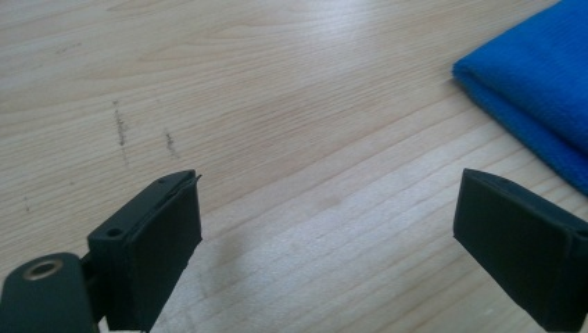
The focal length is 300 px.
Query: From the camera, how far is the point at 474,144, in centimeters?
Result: Roughly 13.9 centimeters
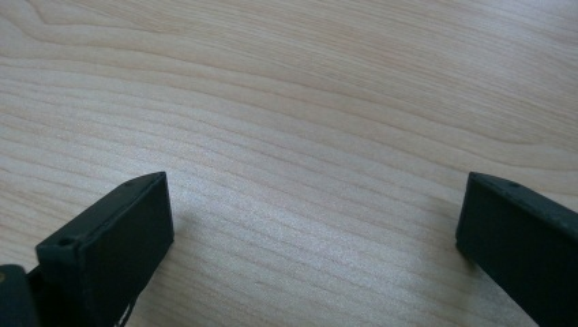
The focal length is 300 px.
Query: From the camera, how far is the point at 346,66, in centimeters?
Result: Roughly 13.0 centimeters
